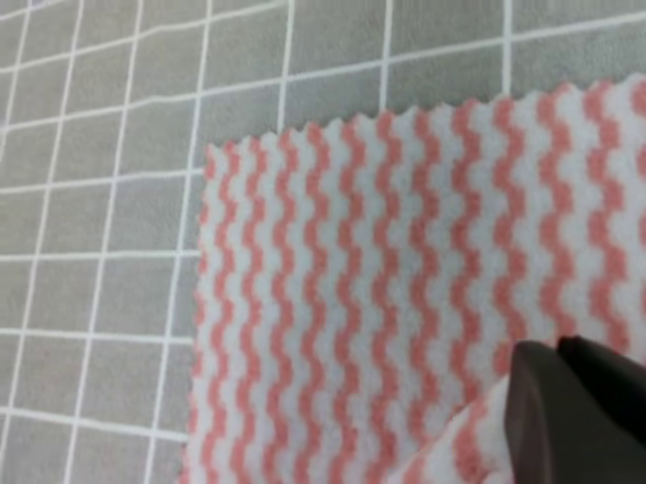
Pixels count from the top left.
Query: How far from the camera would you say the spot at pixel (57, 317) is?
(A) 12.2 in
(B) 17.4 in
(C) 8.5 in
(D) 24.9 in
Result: A
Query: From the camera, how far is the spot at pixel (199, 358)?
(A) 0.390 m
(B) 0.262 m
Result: B
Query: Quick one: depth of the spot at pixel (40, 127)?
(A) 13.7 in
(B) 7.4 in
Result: A
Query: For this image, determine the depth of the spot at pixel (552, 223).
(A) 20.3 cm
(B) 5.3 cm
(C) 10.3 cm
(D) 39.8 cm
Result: A
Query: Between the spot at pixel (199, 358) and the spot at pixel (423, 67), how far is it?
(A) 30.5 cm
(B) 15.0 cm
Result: B
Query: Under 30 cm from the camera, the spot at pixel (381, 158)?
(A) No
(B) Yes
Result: B
